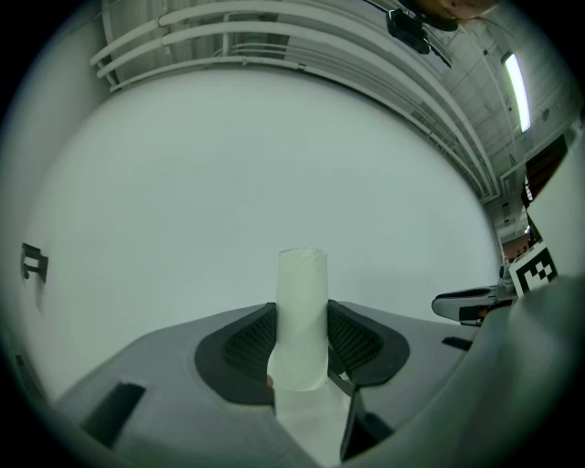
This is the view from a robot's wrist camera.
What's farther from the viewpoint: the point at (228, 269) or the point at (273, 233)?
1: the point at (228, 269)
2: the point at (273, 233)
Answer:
2
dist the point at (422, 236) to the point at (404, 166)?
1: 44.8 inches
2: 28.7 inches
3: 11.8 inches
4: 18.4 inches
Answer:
3
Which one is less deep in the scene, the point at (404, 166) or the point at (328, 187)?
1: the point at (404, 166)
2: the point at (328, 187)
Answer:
2
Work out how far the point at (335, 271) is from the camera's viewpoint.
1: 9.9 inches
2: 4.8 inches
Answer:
1
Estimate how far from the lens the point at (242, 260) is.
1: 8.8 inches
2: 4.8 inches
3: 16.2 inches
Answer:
1
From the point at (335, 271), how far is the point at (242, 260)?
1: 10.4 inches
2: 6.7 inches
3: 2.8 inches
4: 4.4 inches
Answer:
2
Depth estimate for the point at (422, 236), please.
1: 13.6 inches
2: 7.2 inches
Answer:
1
